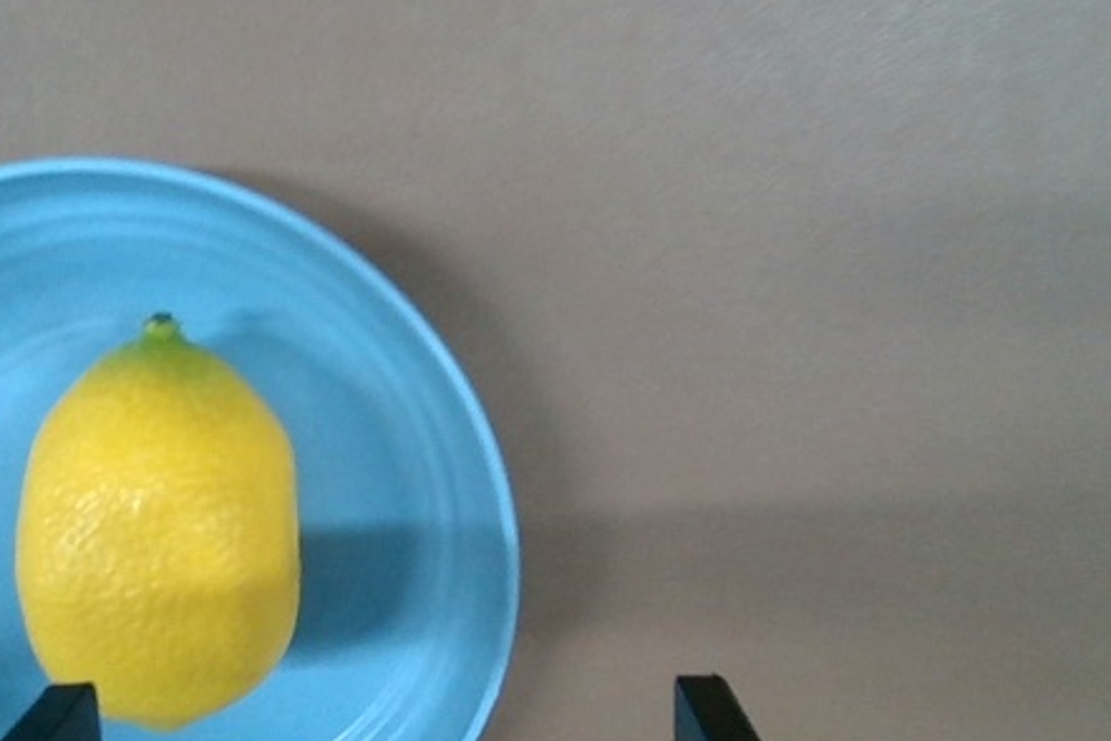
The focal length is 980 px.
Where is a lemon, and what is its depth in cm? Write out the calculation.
Location: (159, 520)
Endpoints: (50, 674), (270, 408)
Span in the image = √((270 − 50)² + (674 − 408)²) = 345 px
Physical span ≈ 7.2 cm
Distance from the camera = focal length × physical span / span in the image = 980 × 7.2 / 345 = 20.5 cm
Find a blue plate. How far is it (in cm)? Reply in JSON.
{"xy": [396, 462], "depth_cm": 24.2}
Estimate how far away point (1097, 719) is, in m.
0.27
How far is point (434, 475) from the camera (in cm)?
24.0
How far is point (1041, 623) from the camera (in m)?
0.26
